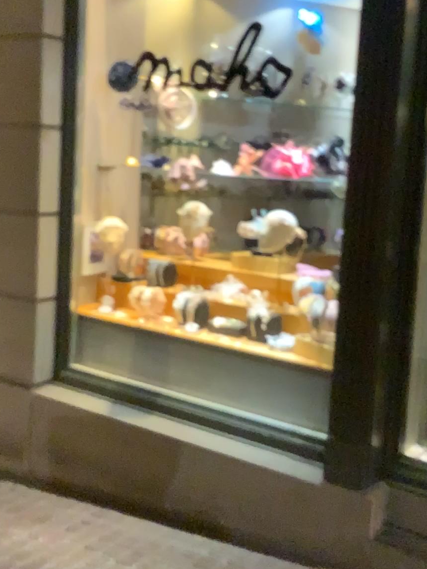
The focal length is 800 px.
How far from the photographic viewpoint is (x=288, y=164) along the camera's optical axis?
13.2ft

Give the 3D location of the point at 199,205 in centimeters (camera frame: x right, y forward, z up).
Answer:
(-9, 478, 47)

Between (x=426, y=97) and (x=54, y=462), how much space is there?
2.70 m

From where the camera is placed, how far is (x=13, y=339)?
4.55 metres

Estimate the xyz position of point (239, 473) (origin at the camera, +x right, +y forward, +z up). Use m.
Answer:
(0.12, 3.68, -0.85)

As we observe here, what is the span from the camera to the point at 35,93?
4.24 metres

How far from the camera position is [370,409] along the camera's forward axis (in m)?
3.41

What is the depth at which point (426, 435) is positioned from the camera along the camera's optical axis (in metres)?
3.74

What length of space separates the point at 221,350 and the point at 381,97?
1.57 metres

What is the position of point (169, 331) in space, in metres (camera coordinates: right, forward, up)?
(-0.23, 4.27, -0.25)

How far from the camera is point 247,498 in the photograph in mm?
3667

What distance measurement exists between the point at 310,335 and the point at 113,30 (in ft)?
6.94

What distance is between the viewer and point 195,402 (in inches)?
163

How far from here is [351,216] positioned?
10.7ft

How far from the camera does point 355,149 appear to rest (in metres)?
3.22

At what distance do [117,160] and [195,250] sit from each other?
72 centimetres
